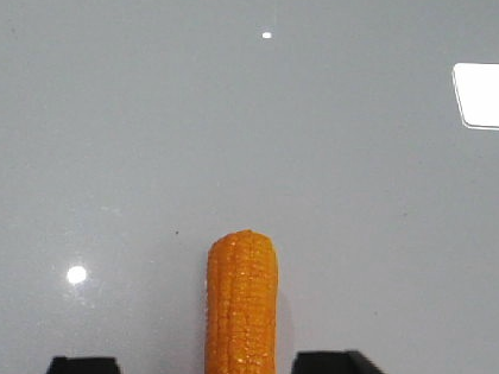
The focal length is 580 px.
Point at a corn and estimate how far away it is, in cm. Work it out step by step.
Position in the image: (241, 271)
Opposite edges: (206, 347), (274, 348)
Span in the image = √((274 − 206)² + (348 − 347)²) = 68 px
True span ≈ 3.7 cm
Distance from the camera = focal length × true span ÷ span in the image = 580 × 3.7 ÷ 68 = 31.6 cm
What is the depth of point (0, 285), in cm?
38.7
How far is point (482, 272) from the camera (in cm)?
38.8
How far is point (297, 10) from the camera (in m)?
0.547
